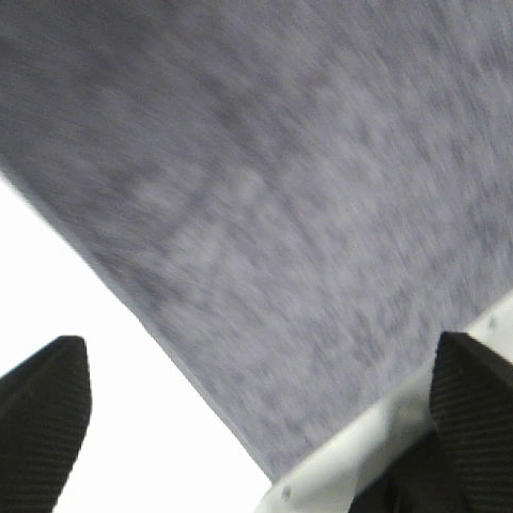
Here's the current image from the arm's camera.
Operator: How far must the end effector move forward until its tips are level with the towel located at column 317, row 213? Reply in plain English.
Robot: The along-axis distance from the fingertips to the towel located at column 317, row 213 works out to 16.5 cm.
Operator: Which way, and how far, should the hand shift sideways to be centered on the towel located at column 317, row 213? Reply in plain English.
Robot: The TCP must translate sideways to align with the towel located at column 317, row 213, by 3.2 cm to the right.
